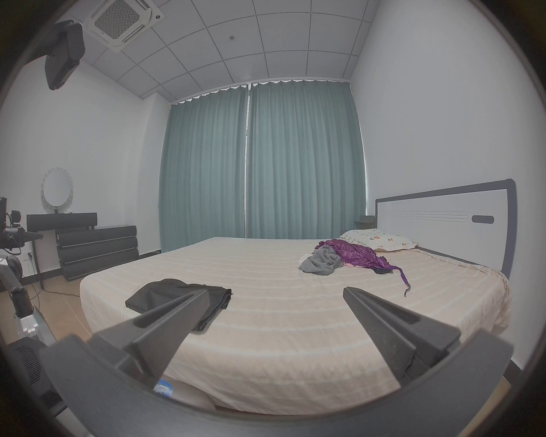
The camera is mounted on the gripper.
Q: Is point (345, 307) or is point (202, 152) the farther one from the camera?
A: point (202, 152)
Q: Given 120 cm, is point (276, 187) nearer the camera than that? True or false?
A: False
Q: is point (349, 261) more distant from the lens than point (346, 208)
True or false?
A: False
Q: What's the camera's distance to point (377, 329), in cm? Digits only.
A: 5.1
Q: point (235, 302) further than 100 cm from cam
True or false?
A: False
